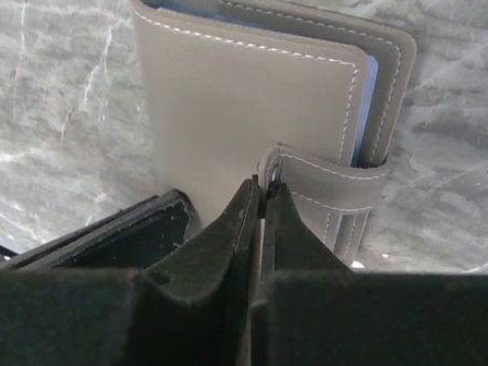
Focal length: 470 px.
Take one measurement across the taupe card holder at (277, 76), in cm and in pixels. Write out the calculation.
Real size ≈ 7.9 cm
Edges: (146, 91), (386, 148)
Apparent size = √((386 - 146)² + (148 - 91)²) = 247 px
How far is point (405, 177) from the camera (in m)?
0.161
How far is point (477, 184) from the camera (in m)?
0.155
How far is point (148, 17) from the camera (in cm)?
13.8
